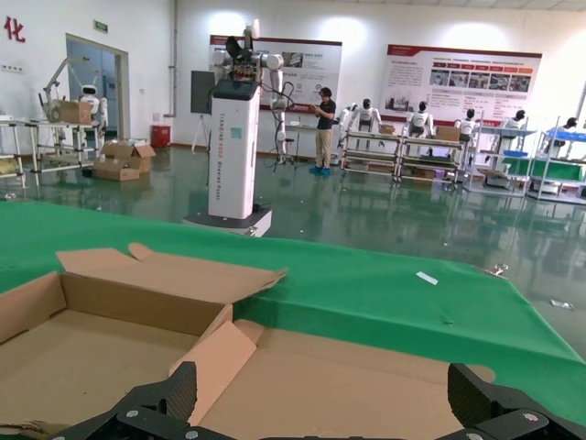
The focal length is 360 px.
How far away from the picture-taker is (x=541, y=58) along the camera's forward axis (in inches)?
227.36

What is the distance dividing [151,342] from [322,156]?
5728 mm

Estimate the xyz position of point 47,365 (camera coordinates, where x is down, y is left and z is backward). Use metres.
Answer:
(0.154, 0.267, -0.382)

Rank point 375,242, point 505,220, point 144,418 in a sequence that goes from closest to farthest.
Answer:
point 144,418
point 375,242
point 505,220

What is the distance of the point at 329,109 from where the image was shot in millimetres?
5948

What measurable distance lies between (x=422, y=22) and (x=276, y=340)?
6.858 metres

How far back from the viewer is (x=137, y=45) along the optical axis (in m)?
6.103

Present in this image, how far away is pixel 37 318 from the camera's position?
1.472 ft

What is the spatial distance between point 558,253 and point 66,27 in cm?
668.2

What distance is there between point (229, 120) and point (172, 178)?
2838 mm

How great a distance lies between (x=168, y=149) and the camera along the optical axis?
22.725ft

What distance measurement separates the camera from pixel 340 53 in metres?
6.177

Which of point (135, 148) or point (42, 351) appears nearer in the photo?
point (42, 351)

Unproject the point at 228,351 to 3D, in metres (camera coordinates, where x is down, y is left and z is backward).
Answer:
(0.140, 0.072, -0.388)

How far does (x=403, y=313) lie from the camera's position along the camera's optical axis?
21.35 inches

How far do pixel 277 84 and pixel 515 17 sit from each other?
540.7 cm

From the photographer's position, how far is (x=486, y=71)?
5951 mm

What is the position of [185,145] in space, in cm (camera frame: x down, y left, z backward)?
(-152.2, 216.8, -709.0)

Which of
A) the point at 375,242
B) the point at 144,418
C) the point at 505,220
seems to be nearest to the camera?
the point at 144,418

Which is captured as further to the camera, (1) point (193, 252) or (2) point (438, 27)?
(2) point (438, 27)

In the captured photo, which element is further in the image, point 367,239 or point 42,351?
point 367,239

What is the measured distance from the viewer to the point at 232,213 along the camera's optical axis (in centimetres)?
260.1

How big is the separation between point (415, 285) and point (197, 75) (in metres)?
6.830
